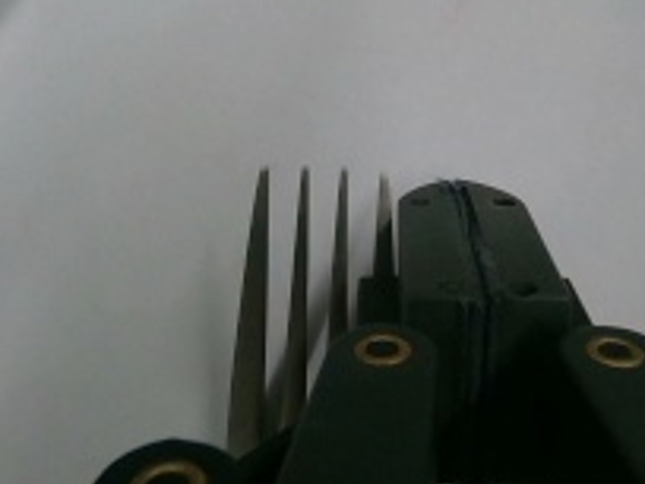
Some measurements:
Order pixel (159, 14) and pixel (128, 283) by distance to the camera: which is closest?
Closer: pixel (128, 283)
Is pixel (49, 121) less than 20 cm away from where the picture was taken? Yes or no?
yes
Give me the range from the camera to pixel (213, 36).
That's 13.5 cm.
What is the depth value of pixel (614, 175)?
Maybe 12.1 cm.
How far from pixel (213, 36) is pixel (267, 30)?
It comes to 1.0 cm.
